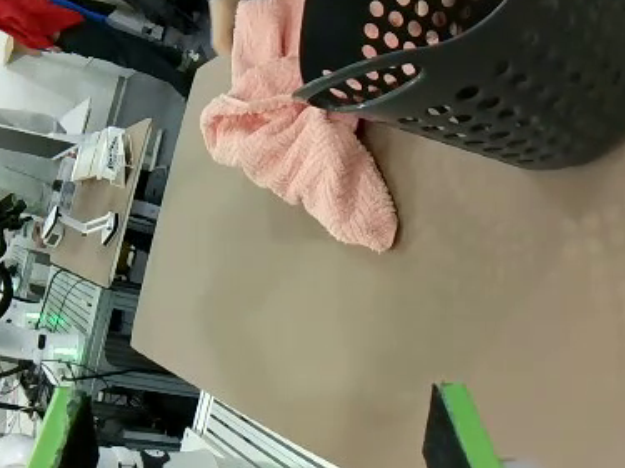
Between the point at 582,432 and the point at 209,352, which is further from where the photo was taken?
the point at 209,352

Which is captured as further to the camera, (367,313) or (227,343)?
(227,343)

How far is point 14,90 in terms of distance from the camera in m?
3.793

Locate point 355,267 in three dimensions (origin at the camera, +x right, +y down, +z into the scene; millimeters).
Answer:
(47, 36, 652)

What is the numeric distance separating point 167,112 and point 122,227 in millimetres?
2153

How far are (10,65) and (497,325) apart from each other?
4.173 metres

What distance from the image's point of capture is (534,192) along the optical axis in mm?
482

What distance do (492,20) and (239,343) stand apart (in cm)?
61.6

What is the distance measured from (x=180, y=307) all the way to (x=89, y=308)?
1.148 metres

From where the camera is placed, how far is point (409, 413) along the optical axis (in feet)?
1.745

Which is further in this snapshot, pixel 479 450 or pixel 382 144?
pixel 382 144

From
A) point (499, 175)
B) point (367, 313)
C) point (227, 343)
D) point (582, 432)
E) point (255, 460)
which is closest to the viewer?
point (582, 432)

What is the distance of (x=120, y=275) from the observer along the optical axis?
2.005 meters

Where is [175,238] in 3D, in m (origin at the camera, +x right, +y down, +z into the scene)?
(-0.252, 0.010, 1.092)

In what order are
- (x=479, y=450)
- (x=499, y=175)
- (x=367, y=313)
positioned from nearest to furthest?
(x=479, y=450)
(x=499, y=175)
(x=367, y=313)

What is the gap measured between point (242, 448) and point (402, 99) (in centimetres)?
83.0

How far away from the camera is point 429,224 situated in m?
0.575

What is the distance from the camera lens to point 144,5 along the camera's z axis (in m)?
3.582

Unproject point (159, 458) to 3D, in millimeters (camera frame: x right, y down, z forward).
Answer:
(-265, 403, 996)

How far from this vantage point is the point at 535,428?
16.64 inches

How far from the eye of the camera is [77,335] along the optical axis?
2030mm

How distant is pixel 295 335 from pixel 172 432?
196.9 cm

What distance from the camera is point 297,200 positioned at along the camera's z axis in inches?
27.82
